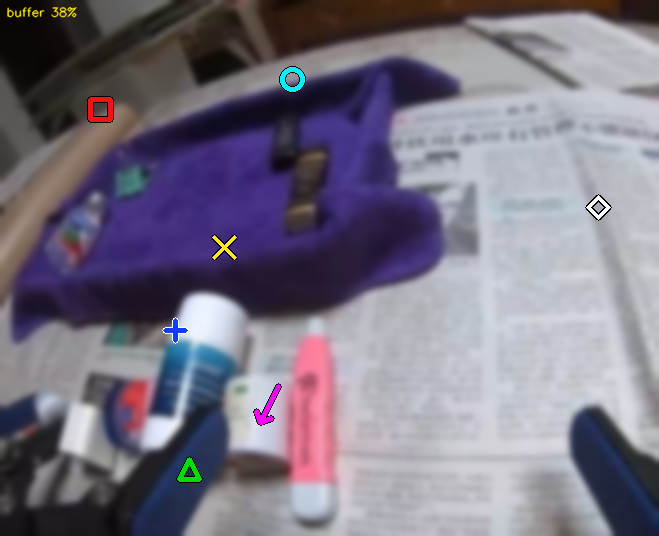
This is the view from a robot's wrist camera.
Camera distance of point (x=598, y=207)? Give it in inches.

6.9 in

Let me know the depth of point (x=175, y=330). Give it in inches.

6.8 in

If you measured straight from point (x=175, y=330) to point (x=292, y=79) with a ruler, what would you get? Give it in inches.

15.0 in

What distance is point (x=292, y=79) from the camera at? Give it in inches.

17.9 in

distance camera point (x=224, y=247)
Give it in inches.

9.9 in

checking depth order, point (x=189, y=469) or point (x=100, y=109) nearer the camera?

Point (x=189, y=469)

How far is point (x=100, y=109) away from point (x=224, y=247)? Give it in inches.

66.2 in

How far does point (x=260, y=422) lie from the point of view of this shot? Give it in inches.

5.5 in

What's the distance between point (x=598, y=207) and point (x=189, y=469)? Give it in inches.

8.5 in

